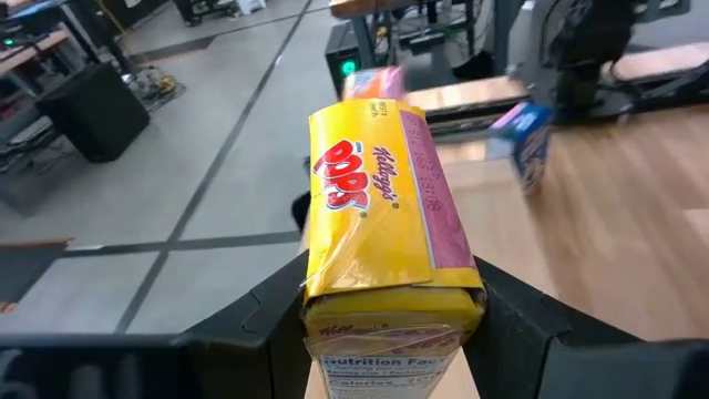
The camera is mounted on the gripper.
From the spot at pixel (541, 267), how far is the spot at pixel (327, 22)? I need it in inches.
176.8 inches
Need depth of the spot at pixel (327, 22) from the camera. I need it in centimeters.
417.0 centimeters
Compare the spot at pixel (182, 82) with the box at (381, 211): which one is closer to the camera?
the box at (381, 211)
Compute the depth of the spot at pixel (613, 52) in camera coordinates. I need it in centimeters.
48.8 centimeters
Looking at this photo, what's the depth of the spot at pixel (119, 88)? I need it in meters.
2.978 meters
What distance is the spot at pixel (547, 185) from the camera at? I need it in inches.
19.6 inches
